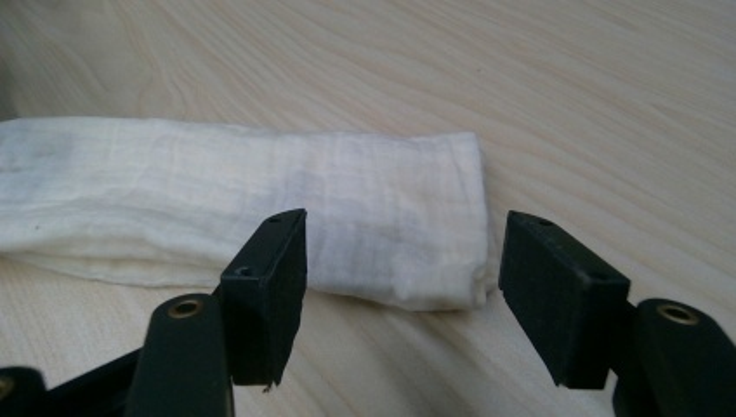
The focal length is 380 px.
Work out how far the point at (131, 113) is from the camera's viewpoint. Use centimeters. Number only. 19.9
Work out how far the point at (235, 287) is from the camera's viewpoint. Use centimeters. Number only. 6.6
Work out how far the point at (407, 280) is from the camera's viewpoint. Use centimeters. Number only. 13.5
